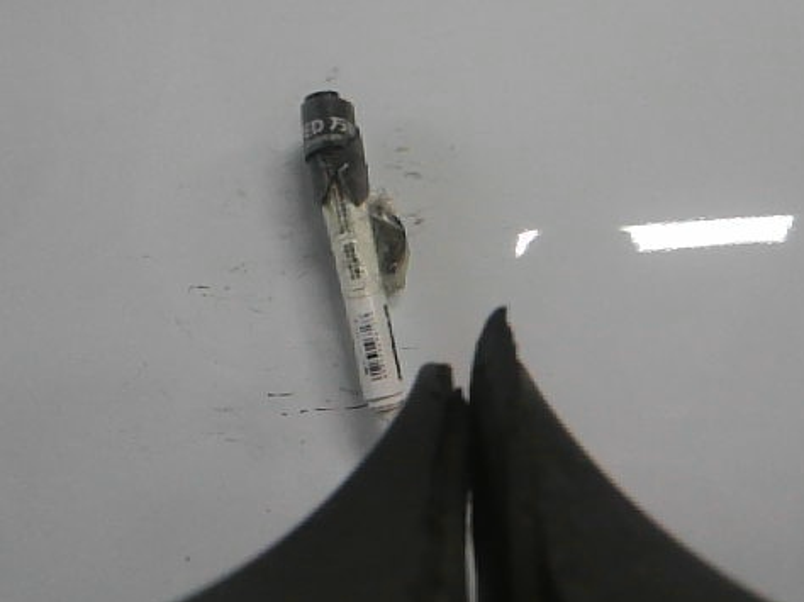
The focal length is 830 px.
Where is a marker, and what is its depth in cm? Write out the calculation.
Location: (329, 133)
Opposite edges: (321, 91), (385, 410)
Apparent size = √((385 − 321)² + (410 − 91)²) = 325 px
Real size ≈ 11.7 cm
Depth = focal length × real size / apparent size = 830 × 11.7 / 325 = 29.9 cm
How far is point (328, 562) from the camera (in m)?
0.069
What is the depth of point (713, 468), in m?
0.320
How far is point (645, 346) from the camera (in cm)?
32.4
